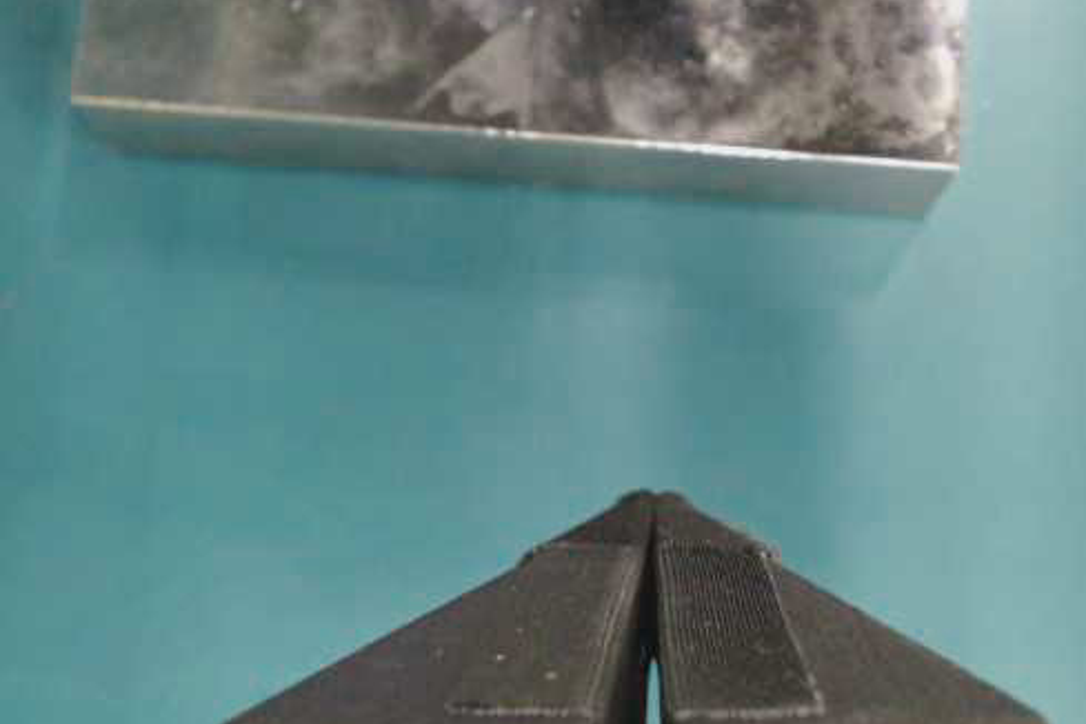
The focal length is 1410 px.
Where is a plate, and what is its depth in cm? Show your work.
Pixel: (511, 63)
Opposite edges: (72, 85), (960, 85)
Size in the image = 960 - 72 = 888 px
Actual size ≈ 14.4 cm
Depth = focal length · actual size / size in the image = 1410 · 14.4 / 888 = 22.9 cm
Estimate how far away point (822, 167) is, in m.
0.232
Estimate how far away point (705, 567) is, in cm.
12.2
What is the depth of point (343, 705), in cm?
8.6
